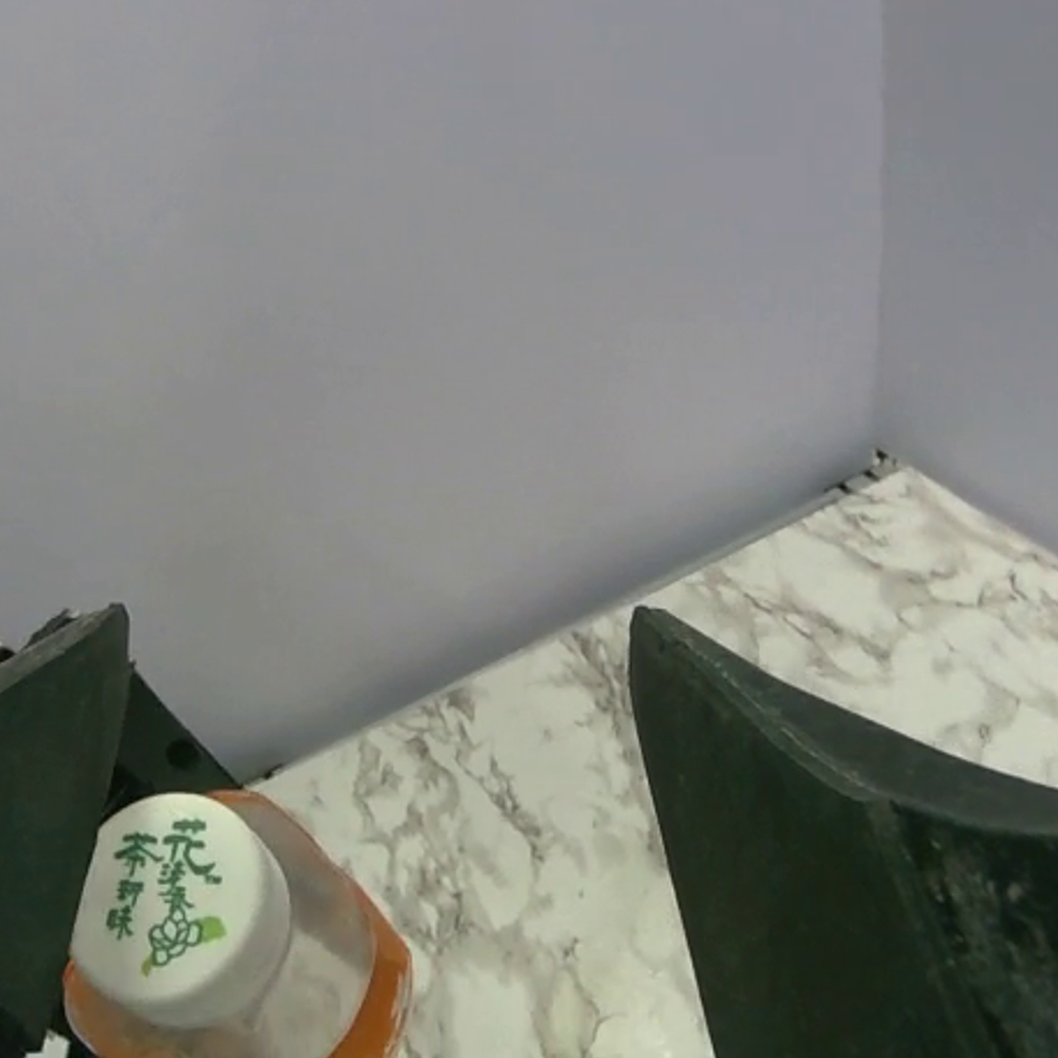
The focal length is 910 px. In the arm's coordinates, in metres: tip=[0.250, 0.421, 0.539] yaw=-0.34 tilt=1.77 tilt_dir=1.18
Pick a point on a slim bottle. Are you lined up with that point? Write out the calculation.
Slim bottle: pixel (204, 878)
Where the gripper would land, going straight down: below the image
Gap right in the image ~ -0.033 m
Gap up in the image ~ -0.029 m (measured in the arm's xy plane; from this camera angle, the point appears above the landing spot)
Image right, in the arm's axes = (cos(yaw), sin(yaw)) = (cos(-0.34), sin(-0.34)) = (0.943, -0.333)
Image up, in the arm's axes = (-sin(yaw), cos(yaw)) = (0.333, 0.943)
Move = gap right * image right + gap up * image up = -0.033 * (0.943, -0.333) + (-0.029) * (0.333, 0.943) = (-0.041, -0.016) m
Goal = tip + move = (0.250, 0.421) + (-0.041, -0.016) = (0.209, 0.405) m
Length of the move = sqrt((-0.041)**2 + (-0.016)**2) = 0.044 m
Lined up (within 0.02 m)? 0.044 >= 0.02, so no
